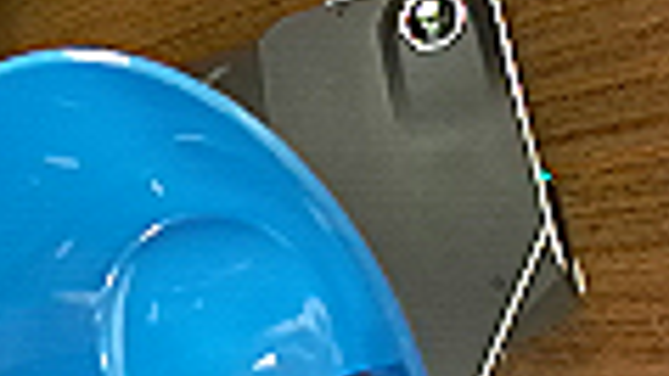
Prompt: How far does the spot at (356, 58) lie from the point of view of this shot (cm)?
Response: approx. 48.1 cm

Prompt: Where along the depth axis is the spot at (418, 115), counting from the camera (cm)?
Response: approx. 45.2 cm

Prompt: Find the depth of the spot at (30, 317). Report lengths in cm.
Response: approx. 17.4 cm

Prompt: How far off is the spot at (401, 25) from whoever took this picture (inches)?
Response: approx. 18.4 in

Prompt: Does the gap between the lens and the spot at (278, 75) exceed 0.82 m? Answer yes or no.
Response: no

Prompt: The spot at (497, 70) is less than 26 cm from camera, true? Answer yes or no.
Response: no

